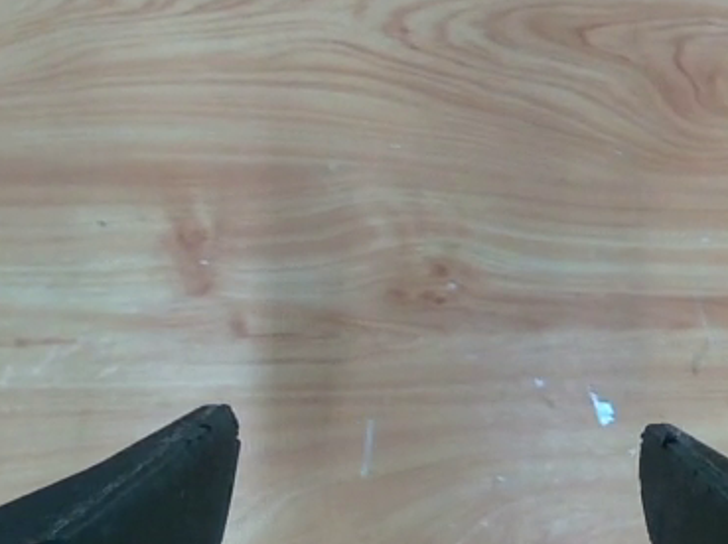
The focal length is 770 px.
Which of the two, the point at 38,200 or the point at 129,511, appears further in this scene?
the point at 38,200

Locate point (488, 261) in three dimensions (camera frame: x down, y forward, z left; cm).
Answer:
(-0.4, 29.6, -4.8)

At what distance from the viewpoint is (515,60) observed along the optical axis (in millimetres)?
302

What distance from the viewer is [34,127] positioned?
11.44 inches

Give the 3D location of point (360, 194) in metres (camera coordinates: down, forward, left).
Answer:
(-0.029, 0.295, 0.001)

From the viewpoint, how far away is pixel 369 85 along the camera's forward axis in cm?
29.8

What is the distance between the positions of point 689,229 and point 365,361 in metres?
0.140

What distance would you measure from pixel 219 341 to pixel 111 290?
0.140 feet

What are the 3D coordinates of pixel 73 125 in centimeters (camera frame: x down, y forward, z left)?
(-5.2, 29.1, 10.3)

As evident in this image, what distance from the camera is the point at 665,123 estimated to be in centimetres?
30.4

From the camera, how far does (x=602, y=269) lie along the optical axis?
0.978 feet

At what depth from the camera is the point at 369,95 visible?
29.8cm

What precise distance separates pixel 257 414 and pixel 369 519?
5.8cm

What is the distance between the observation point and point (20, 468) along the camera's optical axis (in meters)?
0.282

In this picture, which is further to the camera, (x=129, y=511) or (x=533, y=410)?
(x=533, y=410)

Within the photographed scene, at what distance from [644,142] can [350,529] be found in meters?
0.190

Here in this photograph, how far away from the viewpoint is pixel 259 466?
0.938 feet

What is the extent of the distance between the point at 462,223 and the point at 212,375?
0.110m

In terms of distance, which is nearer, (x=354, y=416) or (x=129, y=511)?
(x=129, y=511)

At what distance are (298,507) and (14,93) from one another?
18.1 centimetres

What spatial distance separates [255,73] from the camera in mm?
296
